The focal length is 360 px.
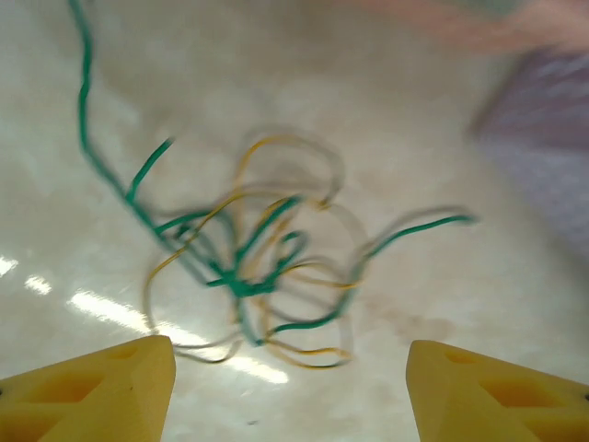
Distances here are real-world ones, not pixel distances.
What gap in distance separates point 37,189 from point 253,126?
99mm

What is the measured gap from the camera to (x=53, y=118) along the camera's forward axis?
0.493 ft

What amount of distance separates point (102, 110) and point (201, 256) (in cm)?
8.0

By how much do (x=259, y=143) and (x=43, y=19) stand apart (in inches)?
3.86

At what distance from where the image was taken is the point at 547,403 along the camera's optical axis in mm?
64

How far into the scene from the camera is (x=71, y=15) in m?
0.142

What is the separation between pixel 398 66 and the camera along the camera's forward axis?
7.33 inches

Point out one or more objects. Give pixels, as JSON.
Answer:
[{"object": "tangled cables", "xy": [253, 267]}]

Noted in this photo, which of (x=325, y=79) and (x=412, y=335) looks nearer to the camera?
(x=325, y=79)

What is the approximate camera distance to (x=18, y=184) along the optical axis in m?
0.153

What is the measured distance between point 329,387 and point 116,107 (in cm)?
19.9

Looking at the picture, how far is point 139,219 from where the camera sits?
0.171m

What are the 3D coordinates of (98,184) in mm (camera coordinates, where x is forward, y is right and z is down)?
(162, -85, -18)

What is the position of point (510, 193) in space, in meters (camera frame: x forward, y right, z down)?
(0.230, 0.142, -0.019)

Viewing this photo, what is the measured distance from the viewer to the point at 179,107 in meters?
0.162

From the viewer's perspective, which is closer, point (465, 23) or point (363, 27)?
point (465, 23)

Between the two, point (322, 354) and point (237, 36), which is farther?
point (322, 354)

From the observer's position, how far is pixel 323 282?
20.8 centimetres
